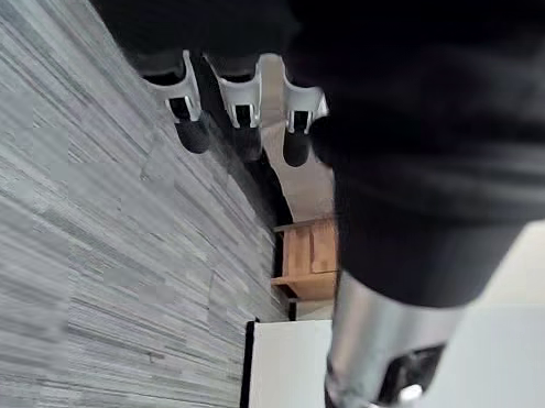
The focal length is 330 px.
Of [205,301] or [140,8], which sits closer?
[140,8]

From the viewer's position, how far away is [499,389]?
1.096 meters

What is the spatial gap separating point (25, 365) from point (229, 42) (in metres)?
0.842

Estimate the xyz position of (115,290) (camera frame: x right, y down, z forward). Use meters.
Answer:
(-0.421, 0.235, 0.904)

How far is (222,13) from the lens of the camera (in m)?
0.068

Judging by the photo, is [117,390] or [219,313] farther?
[219,313]

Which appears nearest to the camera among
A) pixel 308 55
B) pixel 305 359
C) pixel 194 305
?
pixel 308 55

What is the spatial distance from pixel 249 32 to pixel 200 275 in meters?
1.292

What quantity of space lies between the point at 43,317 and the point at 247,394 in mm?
991

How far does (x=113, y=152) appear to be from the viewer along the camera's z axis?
0.994 meters

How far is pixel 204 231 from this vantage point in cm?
136.8

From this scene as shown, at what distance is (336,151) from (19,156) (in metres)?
0.873

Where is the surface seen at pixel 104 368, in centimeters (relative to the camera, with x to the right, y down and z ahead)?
(-41.7, 41.0, 82.5)

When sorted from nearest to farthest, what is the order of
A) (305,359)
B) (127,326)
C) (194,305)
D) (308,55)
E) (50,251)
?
(308,55) < (50,251) < (127,326) < (194,305) < (305,359)

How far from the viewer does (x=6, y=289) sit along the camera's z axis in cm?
66.5

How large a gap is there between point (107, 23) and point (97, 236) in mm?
907

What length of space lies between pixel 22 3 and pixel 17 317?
694 mm

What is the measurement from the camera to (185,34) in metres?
0.079

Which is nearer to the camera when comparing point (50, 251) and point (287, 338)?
point (50, 251)

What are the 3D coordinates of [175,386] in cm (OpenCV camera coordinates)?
(-31.0, 58.6, 105.1)

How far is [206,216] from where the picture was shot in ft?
4.622

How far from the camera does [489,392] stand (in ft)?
3.616

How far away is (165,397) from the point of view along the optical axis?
999mm
